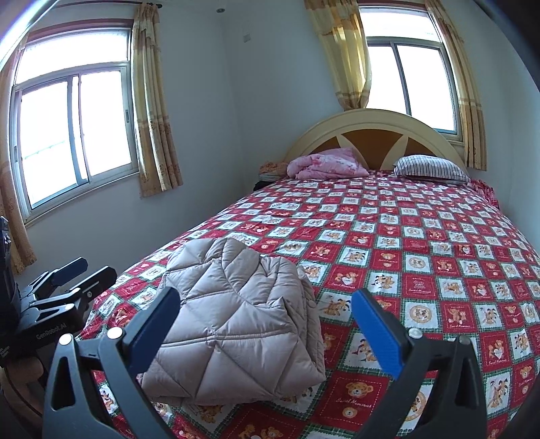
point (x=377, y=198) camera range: 890 mm
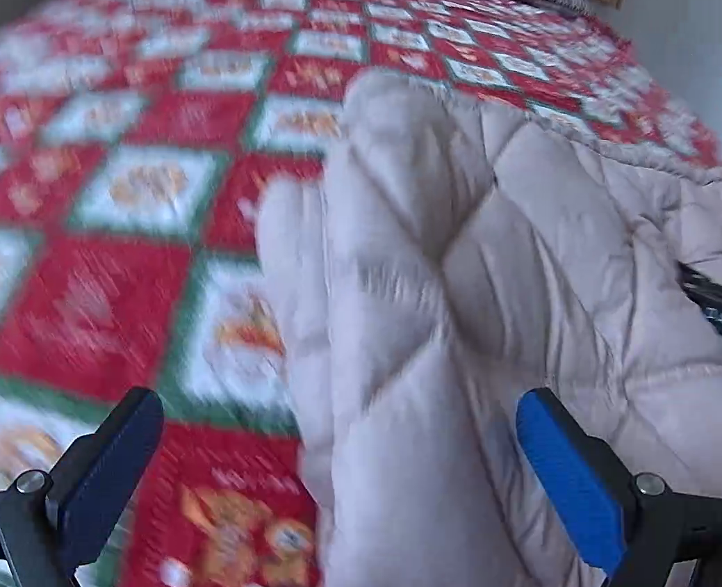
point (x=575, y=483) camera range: 75 mm
